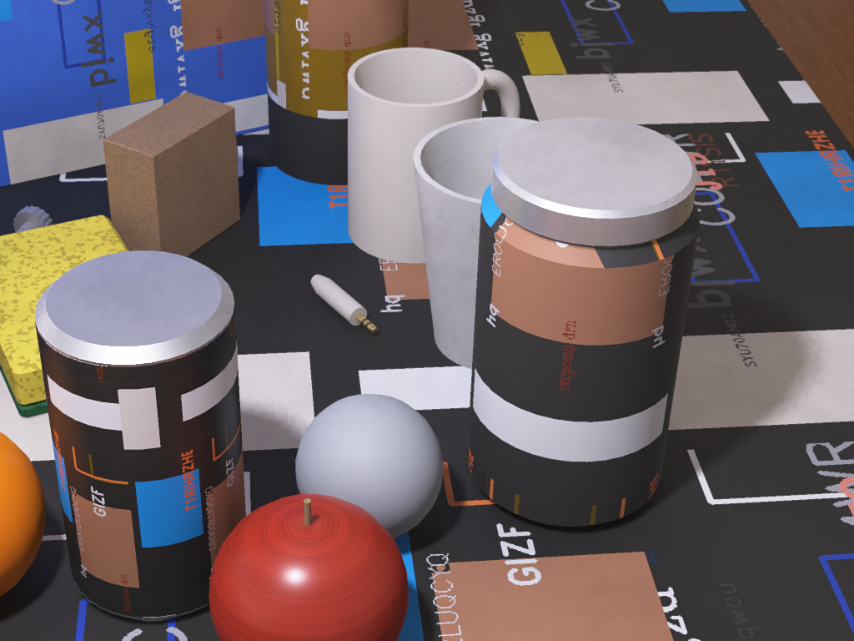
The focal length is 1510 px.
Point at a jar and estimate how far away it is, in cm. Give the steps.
Location: (580, 317)
Edge pixels: (546, 523), (603, 118)
Size in the image = sqrt((603 - 546)^2 + (523 - 118)^2) = 409 px
True size ≈ 15.8 cm
Distance = focal length * true size / size in the image = 1510 * 15.8 / 409 = 58.3 cm
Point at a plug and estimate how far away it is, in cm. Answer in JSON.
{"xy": [341, 302], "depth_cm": 70.8}
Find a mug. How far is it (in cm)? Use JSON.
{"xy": [398, 135], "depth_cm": 71.4}
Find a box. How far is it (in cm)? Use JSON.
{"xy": [174, 176], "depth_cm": 72.1}
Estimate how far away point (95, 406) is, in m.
0.491
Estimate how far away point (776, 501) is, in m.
0.614
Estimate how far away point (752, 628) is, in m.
0.555
